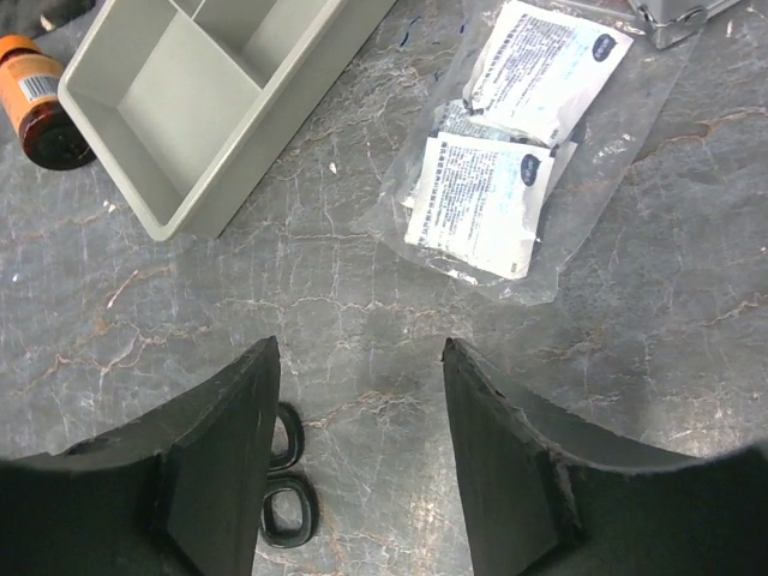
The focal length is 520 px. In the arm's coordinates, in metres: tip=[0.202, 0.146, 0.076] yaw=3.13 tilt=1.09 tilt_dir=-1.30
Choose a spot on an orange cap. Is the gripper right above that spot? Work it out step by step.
Orange cap: at (13, 41)
Going straight down, the gripper lands at: (443, 350)
Error right in the picture ≈ -0.277 m
Error up in the picture ≈ 0.204 m
Picture right, in the arm's axes = (cos(yaw), sin(yaw)) = (cos(3.13), sin(3.13)) = (-1.000, 0.012)
Picture up, in the arm's axes = (-sin(yaw), cos(yaw)) = (-0.012, -1.000)
Move = error right × picture right + error up × picture up = -0.277 × (-1.000, 0.012) + 0.204 × (-0.012, -1.000) = (0.275, -0.207) m
Target = tip + move = (0.202, 0.146) + (0.275, -0.207) = (0.477, -0.061) m
Length of the move = √(0.275² + (-0.207)²) = 0.344 m
Lined up (within 0.02 m)? 0.344 ≥ 0.02, so no
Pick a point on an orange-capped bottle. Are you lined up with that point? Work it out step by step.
Orange-capped bottle: at (27, 77)
Going straight down, the gripper lands at: (443, 350)
Error right in the picture ≈ -0.241 m
Error up in the picture ≈ 0.164 m
Picture right, in the arm's axes = (cos(yaw), sin(yaw)) = (cos(3.13), sin(3.13)) = (-1.000, 0.012)
Picture up, in the arm's axes = (-sin(yaw), cos(yaw)) = (-0.012, -1.000)
Move = error right × picture right + error up × picture up = -0.241 × (-1.000, 0.012) + 0.164 × (-0.012, -1.000) = (0.239, -0.167) m
Target = tip + move = (0.202, 0.146) + (0.239, -0.167) = (0.441, -0.021) m
Length of the move = √(0.239² + (-0.167)²) = 0.292 m
Lined up (within 0.02 m)? 0.292 ≥ 0.02, so no
